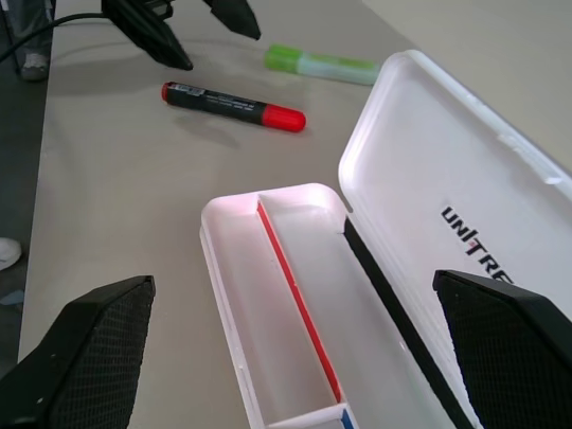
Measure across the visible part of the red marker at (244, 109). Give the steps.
Physical size ≈ 12.6 cm
Edge pixels: (163, 91), (305, 123)
Apparent size = √((305 - 163)² + (123 - 91)²) = 146 px
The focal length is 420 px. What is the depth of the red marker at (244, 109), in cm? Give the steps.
Depth = focal length · physical size / apparent size = 420 · 12.6 / 146 = 36.2 cm
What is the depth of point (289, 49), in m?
0.429
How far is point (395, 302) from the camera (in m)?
0.227
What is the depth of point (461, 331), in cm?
9.0
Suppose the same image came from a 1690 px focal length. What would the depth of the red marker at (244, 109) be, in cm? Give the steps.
Depth = focal length · physical size / apparent size = 1690 · 12.6 / 146 = 145.8 cm
